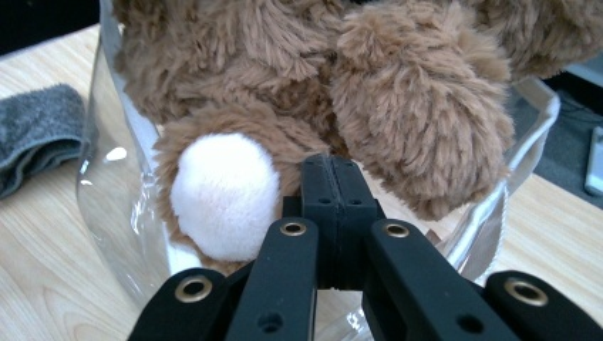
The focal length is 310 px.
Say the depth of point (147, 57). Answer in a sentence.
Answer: The z-distance from the camera to point (147, 57) is 13.8 cm.
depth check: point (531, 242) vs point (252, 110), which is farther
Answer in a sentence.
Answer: Between point (531, 242) and point (252, 110), the greater distance from the camera belongs to point (531, 242).
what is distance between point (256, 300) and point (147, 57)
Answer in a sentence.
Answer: The straight-line distance between point (256, 300) and point (147, 57) is 12.9 cm.
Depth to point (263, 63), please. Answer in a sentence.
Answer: Looking through the camera, point (263, 63) is about 12.5 cm away.
